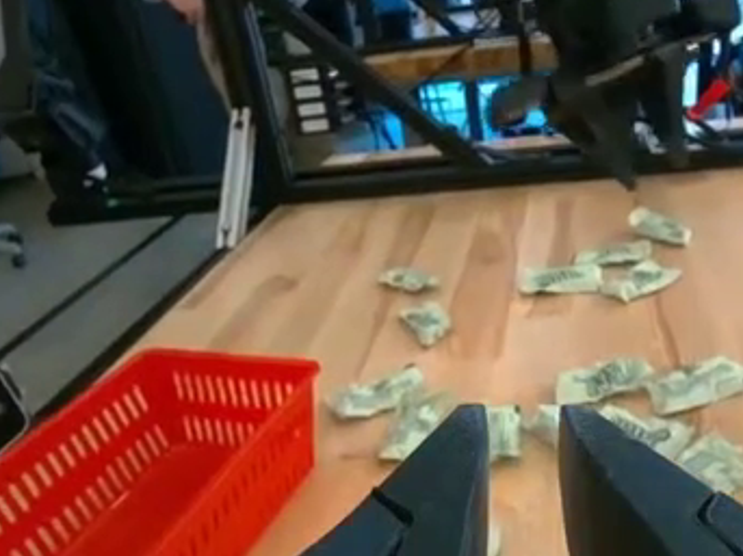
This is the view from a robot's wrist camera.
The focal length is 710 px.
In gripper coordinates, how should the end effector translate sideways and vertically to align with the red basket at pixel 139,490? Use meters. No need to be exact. 0.18 left / 0.15 down
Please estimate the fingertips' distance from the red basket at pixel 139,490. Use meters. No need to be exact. 0.31
